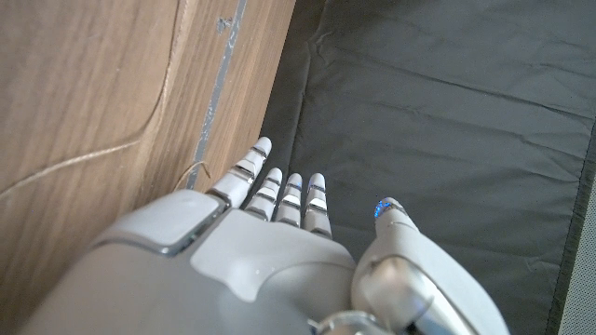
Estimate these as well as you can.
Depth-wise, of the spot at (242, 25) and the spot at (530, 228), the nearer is the spot at (242, 25).
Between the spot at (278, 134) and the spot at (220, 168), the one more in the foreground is the spot at (220, 168).
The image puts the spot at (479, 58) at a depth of twenty-one inches.
